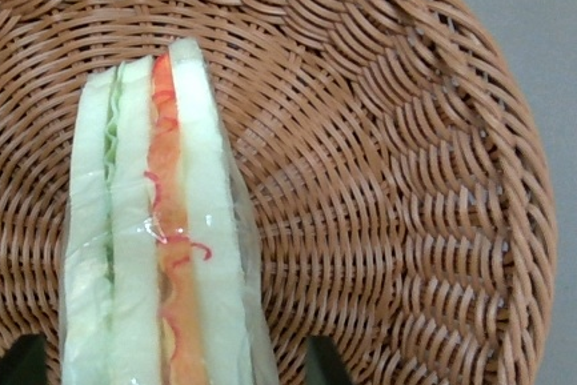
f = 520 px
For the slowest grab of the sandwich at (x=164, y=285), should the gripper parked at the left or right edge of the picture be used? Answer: right
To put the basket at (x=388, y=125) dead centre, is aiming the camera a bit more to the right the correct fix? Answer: yes
